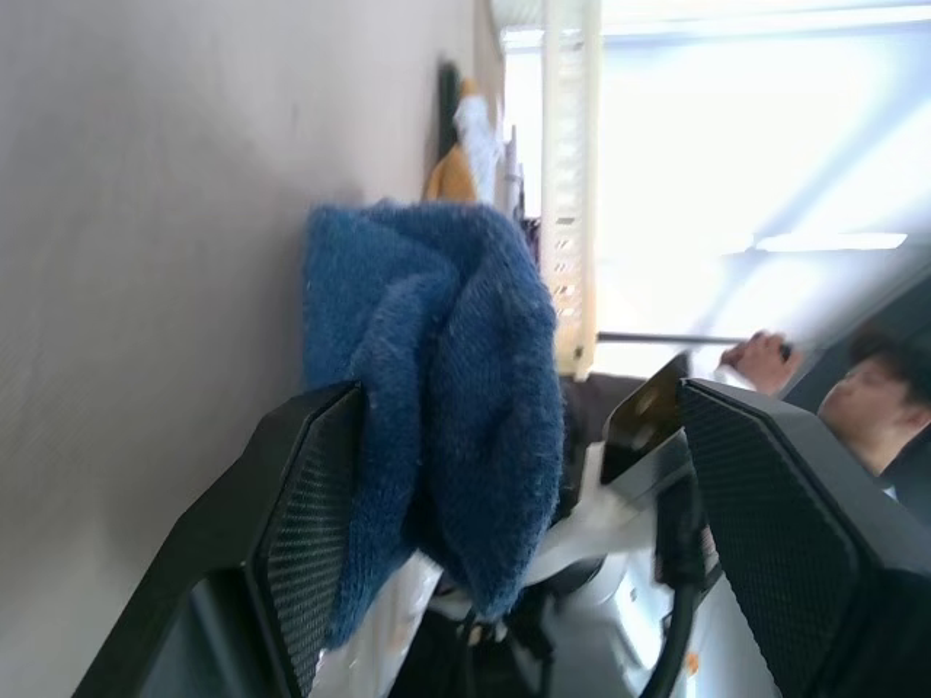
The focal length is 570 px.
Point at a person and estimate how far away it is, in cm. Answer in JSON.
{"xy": [873, 394], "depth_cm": 94.7}
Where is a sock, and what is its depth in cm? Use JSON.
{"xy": [437, 423], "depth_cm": 11.1}
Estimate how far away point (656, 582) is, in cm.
16.5
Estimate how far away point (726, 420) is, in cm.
8.7
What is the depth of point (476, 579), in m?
0.105
